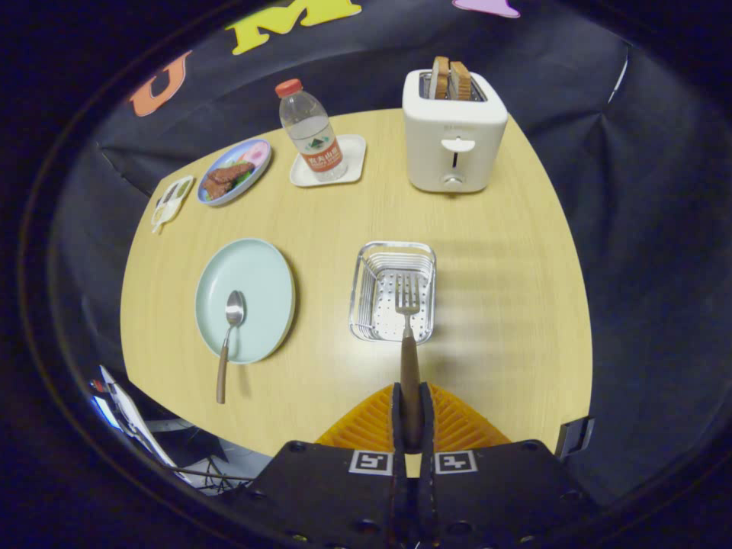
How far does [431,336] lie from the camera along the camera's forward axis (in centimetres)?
28.1

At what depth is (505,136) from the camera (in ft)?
1.21

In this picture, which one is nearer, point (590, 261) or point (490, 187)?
point (490, 187)

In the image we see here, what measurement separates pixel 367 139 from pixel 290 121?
0.699 feet

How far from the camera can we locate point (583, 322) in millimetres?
229

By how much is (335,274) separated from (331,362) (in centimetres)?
13.4

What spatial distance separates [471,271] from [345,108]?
0.61 meters

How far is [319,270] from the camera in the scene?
344 mm

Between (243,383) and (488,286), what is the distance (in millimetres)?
397

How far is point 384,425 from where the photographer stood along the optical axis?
0.287ft

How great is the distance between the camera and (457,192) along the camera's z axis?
341 mm

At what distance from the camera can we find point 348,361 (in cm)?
29.2

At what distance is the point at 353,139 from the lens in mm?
419

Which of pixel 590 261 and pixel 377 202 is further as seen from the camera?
pixel 590 261

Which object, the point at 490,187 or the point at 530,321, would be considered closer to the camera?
the point at 530,321

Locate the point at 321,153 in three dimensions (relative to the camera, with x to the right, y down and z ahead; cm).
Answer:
(-7.5, -20.2, 31.7)

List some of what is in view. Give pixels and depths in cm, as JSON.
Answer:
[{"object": "pale blue plate", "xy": [266, 267], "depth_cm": 35.2}, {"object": "small white tray", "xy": [354, 158], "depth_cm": 39.6}]

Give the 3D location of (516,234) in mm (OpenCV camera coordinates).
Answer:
(214, -69, 302)
